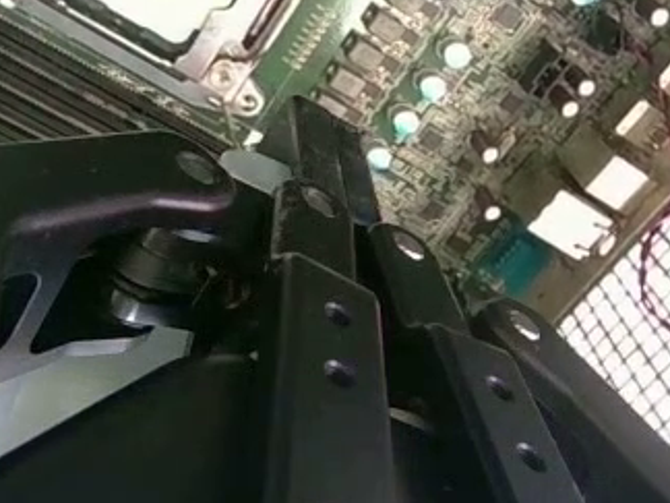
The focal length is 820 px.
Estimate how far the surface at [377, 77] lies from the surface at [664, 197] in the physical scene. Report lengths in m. 0.095
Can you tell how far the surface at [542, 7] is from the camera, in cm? 25.8
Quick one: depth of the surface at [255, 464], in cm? 7.2
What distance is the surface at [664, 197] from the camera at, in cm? 25.8
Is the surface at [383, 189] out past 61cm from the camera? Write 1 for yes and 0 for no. 0
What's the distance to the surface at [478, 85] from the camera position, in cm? 26.9
